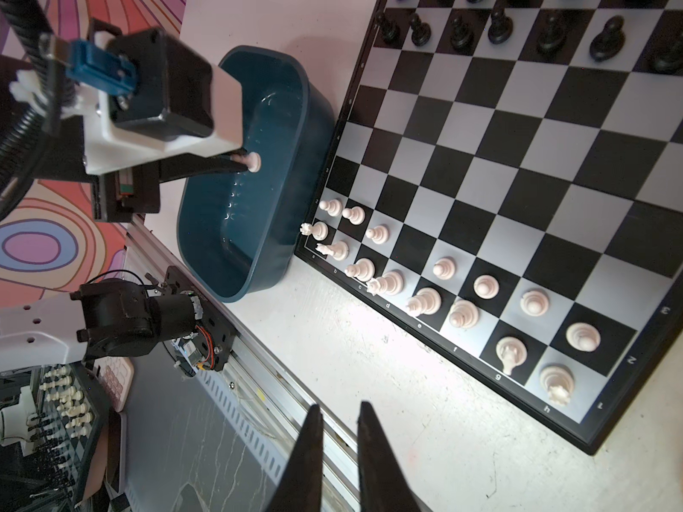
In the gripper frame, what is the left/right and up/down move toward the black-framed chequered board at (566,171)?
15.3 cm right, 4.8 cm up.

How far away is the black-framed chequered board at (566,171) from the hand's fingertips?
About 20.4 cm.

